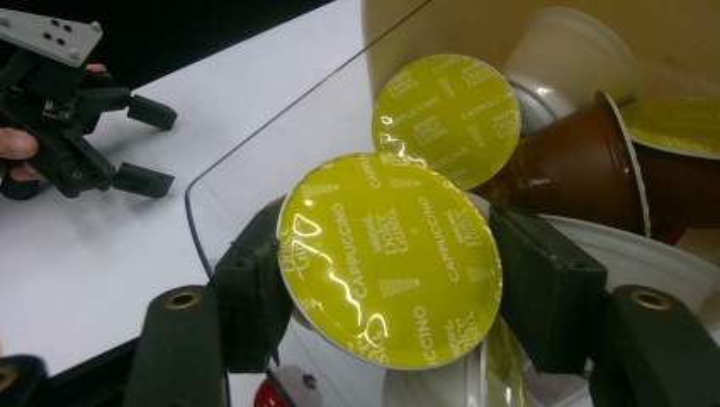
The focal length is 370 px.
Euclidean the brown capsule at x=578, y=160–the yellow-lidded cappuccino capsule at x=391, y=258 (inches):
2.4
Euclidean pixel x=559, y=263–pixel x=87, y=175 (inches):
12.1
Euclidean pixel x=255, y=204–pixel x=585, y=328 (inches):
10.3
Euclidean pixel x=119, y=246–pixel x=118, y=297 (inches):
1.8
nearest to cam (pixel x=29, y=336|the brown capsule at x=578, y=160):
brown capsule at x=578, y=160
lens-to-yellow-lidded cappuccino capsule at x=391, y=258 distance (inches):
3.4
